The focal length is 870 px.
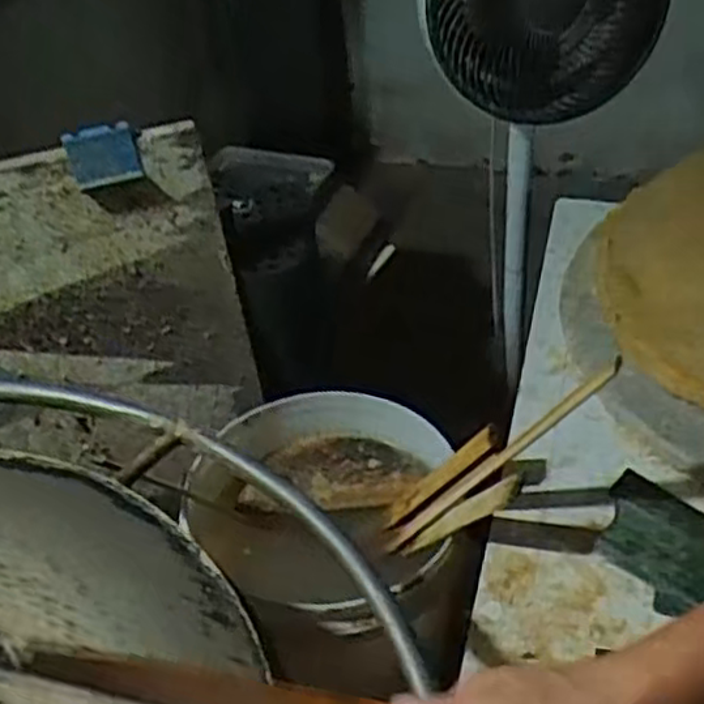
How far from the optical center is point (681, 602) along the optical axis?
0.706 metres

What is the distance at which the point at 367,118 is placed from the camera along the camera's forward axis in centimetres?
269.9

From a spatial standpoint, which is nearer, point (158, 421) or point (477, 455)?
point (158, 421)

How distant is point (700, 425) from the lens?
868mm

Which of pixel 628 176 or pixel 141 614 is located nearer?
pixel 141 614

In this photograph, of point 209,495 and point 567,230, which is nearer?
point 209,495

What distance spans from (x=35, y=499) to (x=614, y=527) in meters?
0.499

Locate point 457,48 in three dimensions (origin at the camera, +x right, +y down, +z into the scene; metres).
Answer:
(0.128, -0.365, 1.060)

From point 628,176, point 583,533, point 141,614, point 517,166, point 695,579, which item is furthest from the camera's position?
point 628,176

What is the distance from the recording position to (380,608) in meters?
0.597

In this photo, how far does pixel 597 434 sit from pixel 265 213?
501 mm

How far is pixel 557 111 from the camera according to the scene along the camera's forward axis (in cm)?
106.0

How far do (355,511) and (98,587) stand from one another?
383mm

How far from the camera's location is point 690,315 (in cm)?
98.3

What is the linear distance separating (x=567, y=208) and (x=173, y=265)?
541 mm

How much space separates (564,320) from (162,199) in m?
0.480

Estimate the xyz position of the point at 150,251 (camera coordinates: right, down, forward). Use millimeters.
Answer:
(-220, -110, 967)

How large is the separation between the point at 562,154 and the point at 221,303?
1653 millimetres

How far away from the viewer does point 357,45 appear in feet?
8.455

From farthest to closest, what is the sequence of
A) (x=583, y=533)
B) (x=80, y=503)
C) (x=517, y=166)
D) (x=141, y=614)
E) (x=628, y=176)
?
(x=628, y=176) > (x=517, y=166) > (x=583, y=533) > (x=80, y=503) > (x=141, y=614)

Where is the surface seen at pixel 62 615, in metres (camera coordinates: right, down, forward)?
(-0.194, 0.177, 0.581)

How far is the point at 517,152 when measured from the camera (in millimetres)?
1342

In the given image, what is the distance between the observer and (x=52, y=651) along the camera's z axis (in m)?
0.457
